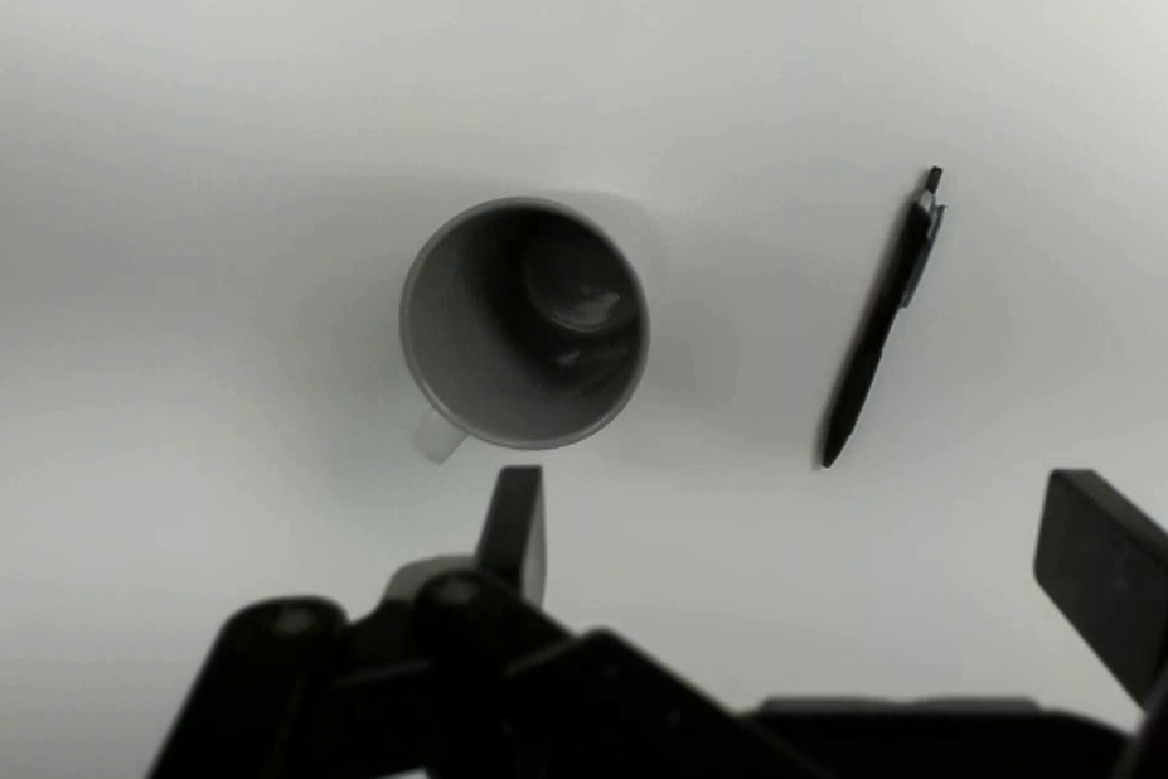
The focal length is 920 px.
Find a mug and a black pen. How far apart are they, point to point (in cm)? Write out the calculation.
Mug: pixel (527, 322), depth: about 42.0 cm
Black pen: pixel (914, 246), depth: about 40.0 cm
Gap across the image: about 17.2 cm
Depth gap = 42.0 - 40.0 = 2.0 cm
Straight-line distance = sqrt(gap across the image^2 + depth gap^2) = sqrt(17.2^2 + 2.0^2) = 17.3 cm
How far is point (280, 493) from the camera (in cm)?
47.8
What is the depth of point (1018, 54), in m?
0.38
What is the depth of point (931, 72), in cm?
38.3
